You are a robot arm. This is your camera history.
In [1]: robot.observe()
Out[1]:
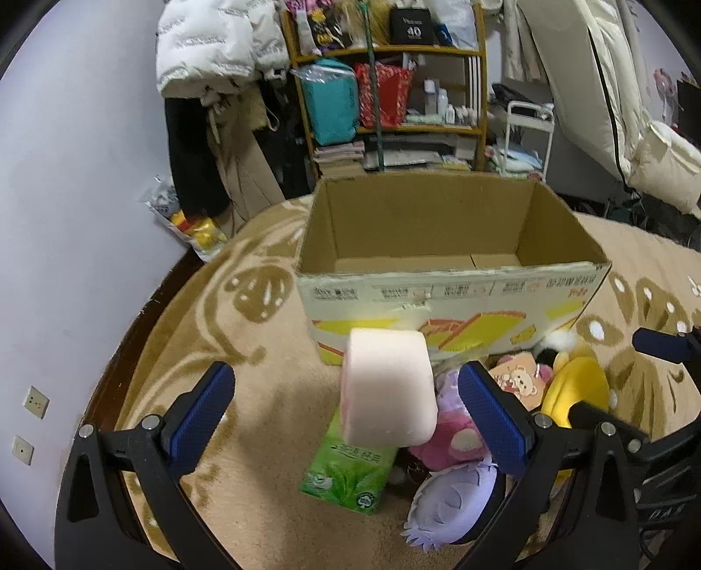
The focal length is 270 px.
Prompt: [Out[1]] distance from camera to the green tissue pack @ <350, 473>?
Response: The camera is 14.8 centimetres from the green tissue pack @ <350, 473>.

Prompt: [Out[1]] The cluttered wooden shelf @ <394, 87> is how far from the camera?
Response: Approximately 75.0 centimetres.

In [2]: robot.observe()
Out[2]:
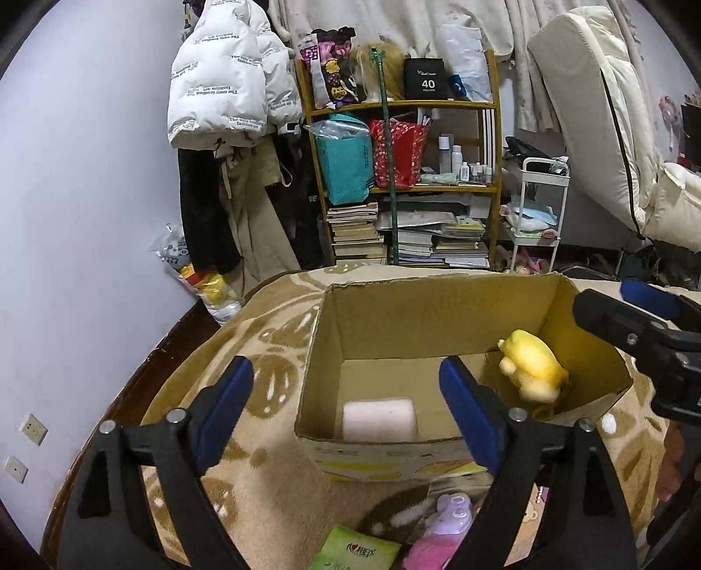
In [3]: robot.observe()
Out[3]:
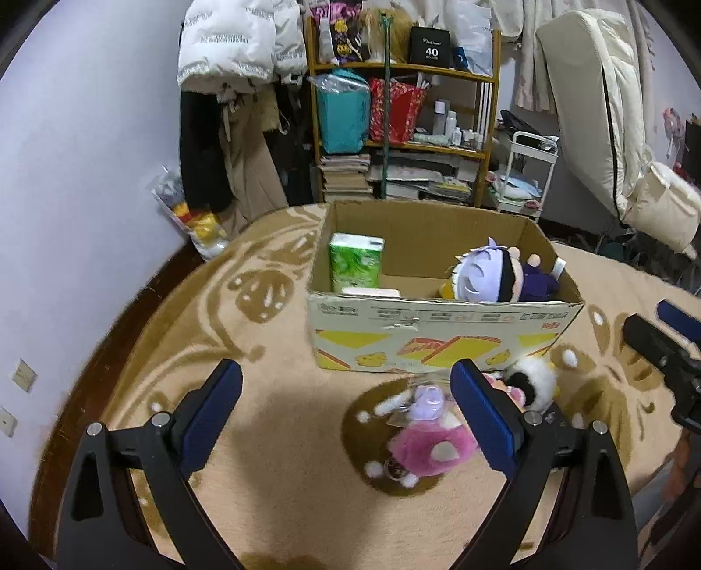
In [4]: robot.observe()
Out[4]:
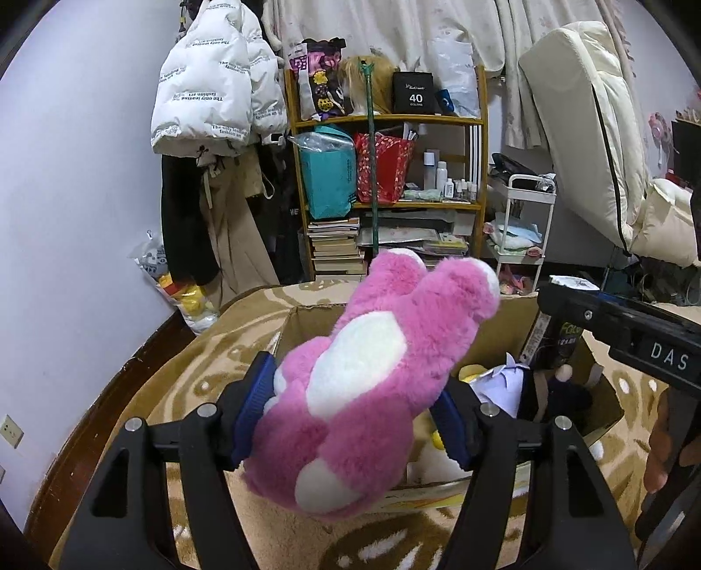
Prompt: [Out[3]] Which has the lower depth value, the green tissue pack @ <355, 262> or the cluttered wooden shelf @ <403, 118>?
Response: The green tissue pack, it seems.

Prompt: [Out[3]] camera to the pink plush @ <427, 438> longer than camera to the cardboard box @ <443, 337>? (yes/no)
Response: No.

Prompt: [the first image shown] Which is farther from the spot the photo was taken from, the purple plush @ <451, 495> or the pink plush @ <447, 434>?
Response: The pink plush lies farther out.

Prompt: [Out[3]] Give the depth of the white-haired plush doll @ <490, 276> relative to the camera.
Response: Depth: 21.8 centimetres.

